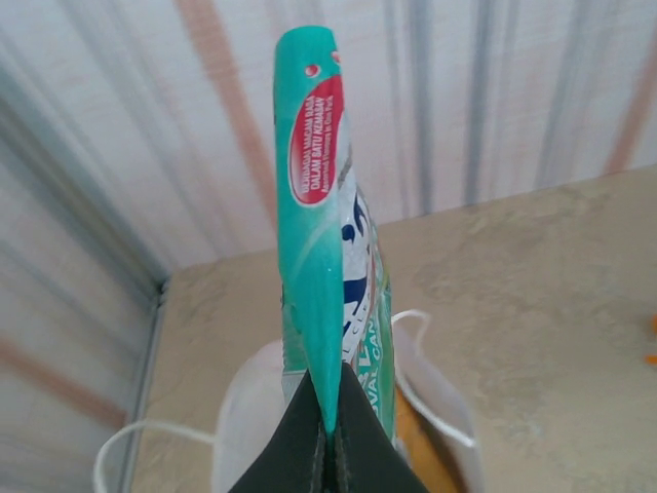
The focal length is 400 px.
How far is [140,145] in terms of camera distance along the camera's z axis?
59.4 cm

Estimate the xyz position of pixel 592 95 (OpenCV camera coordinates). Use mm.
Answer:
(416, -231, 613)

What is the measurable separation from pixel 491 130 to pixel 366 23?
0.895ft

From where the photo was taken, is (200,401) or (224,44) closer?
(224,44)

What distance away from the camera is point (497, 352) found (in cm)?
56.0

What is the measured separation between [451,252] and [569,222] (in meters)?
0.208

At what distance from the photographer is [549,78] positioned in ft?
1.921

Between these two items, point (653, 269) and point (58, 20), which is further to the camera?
point (653, 269)

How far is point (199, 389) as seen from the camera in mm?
616

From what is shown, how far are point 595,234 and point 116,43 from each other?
2.495 feet

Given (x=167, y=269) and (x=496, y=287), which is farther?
(x=167, y=269)

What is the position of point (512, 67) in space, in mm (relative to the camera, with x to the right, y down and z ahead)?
(270, -253, 568)

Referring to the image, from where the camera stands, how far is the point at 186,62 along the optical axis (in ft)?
1.692

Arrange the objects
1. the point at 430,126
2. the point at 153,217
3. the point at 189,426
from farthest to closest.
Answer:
the point at 153,217, the point at 430,126, the point at 189,426

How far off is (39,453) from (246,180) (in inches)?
18.17

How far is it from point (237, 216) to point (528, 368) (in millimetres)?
514

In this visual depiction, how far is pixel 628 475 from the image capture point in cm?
44.2

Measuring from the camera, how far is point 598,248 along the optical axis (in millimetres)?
636

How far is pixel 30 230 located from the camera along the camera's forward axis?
21.45 inches

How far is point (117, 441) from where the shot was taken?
0.629 metres

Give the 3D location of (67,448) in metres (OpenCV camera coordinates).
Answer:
(-0.346, 0.275, 0.532)

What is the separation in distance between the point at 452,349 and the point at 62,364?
55.3 centimetres

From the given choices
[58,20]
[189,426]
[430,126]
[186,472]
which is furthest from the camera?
[430,126]
